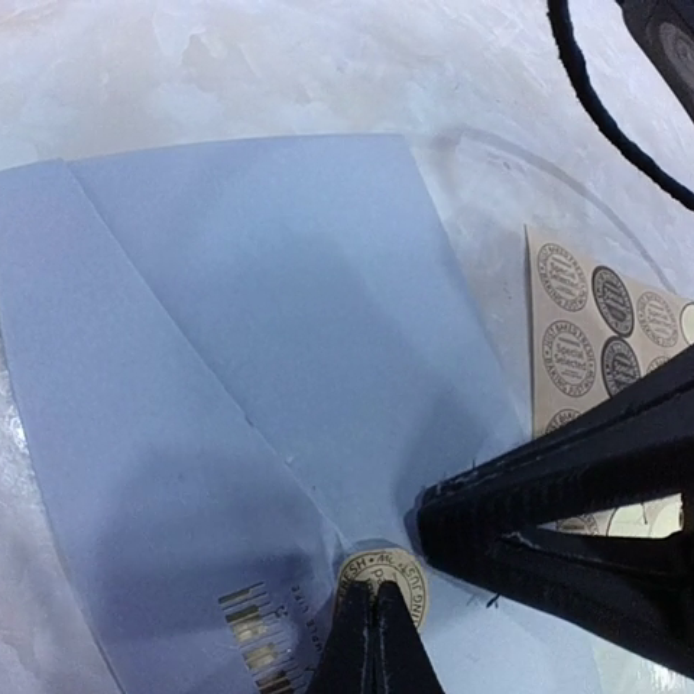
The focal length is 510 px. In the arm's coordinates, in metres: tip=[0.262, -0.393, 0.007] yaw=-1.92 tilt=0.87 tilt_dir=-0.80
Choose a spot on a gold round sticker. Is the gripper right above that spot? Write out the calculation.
Gold round sticker: at (373, 567)
Where the gripper would land: (358, 596)
Error right in the image ≈ 0.003 m
Error up in the image ≈ 0.007 m
Image right, in the arm's axes = (cos(yaw), sin(yaw)) = (cos(-1.92), sin(-1.92)) = (-0.342, -0.940)
Image up, in the arm's axes = (-sin(yaw), cos(yaw)) = (0.940, -0.342)
Move = error right × image right + error up × image up = 0.003 × (-0.342, -0.940) + 0.007 × (0.940, -0.342) = (0.006, -0.005) m
New position = tip + move = (0.262, -0.393) + (0.006, -0.005) = (0.268, -0.398) m
Distance to move = √(0.006² + (-0.005)²) = 0.008 m
Lined up (within 0.02 m)? 0.008 < 0.02, so yes
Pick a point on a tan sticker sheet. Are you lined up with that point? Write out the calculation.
Tan sticker sheet: at (605, 328)
Where the gripper would land: (358, 596)
Error right in the image ≈ 0.096 m
Error up in the image ≈ 0.073 m
Image right, in the arm's axes = (cos(yaw), sin(yaw)) = (cos(-1.92), sin(-1.92)) = (-0.342, -0.940)
Image up, in the arm's axes = (-sin(yaw), cos(yaw)) = (0.940, -0.342)
Move = error right × image right + error up × image up = 0.096 × (-0.342, -0.940) + 0.073 × (0.940, -0.342) = (0.036, -0.115) m
New position = tip + move = (0.262, -0.393) + (0.036, -0.115) = (0.298, -0.508) m
Distance to move = √(0.036² + (-0.115)²) = 0.121 m
Lined up (within 0.02 m)? 0.121 ≥ 0.02, so no
